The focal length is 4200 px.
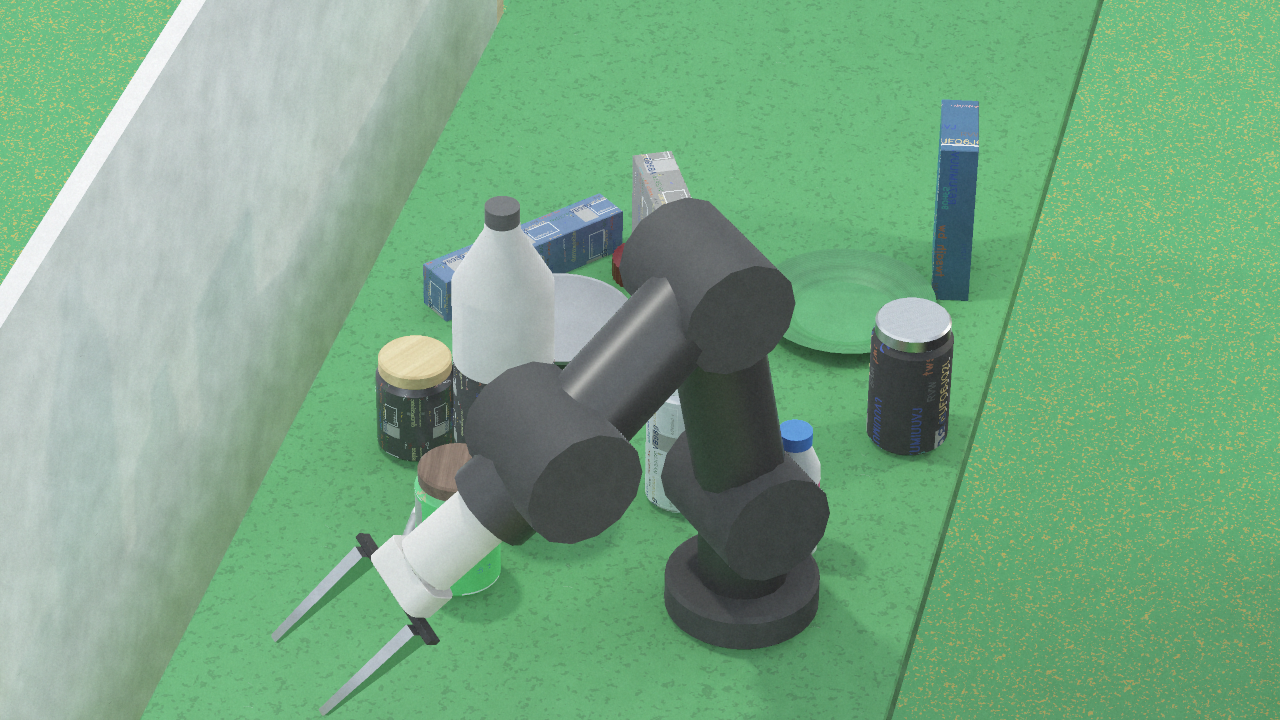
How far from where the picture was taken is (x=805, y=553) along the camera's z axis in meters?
3.523

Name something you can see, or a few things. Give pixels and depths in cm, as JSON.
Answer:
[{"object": "plate", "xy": [845, 296], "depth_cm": 395.9}]

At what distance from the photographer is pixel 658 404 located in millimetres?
3320

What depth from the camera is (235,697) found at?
3.492m

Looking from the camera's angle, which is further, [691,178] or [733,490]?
[691,178]

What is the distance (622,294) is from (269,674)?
596mm

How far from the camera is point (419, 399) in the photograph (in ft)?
12.154

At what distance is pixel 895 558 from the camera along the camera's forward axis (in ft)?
11.975

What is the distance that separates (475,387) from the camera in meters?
3.595

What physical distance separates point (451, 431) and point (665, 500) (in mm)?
210

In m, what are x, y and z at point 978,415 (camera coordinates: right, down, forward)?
(0.310, 0.051, 3.840)

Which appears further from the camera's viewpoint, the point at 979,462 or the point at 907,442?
the point at 979,462

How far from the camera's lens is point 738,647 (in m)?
3.543

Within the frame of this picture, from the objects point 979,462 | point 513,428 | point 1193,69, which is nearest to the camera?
point 513,428

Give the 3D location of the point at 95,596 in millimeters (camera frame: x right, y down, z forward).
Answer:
(-469, 204, 3616)

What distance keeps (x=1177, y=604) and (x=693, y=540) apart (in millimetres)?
1329

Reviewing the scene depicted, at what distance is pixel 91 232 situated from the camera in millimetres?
3458

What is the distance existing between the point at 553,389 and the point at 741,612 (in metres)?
0.351
